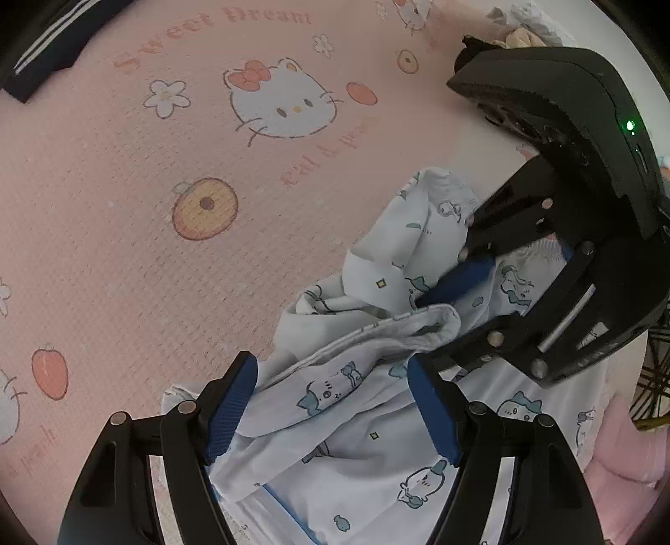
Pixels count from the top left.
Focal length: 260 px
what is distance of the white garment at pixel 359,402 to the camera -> approx. 0.124 m
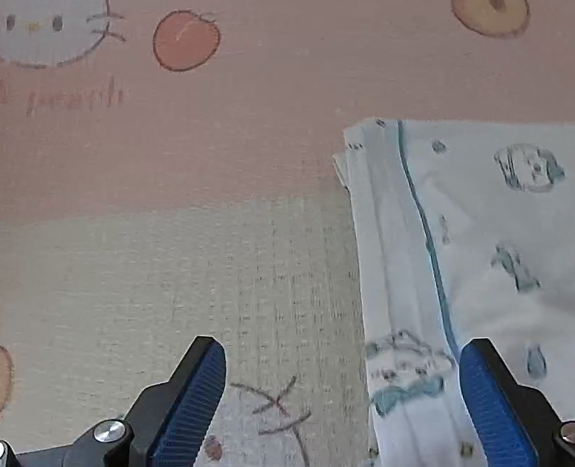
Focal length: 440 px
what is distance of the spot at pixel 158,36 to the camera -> approx. 0.354 m
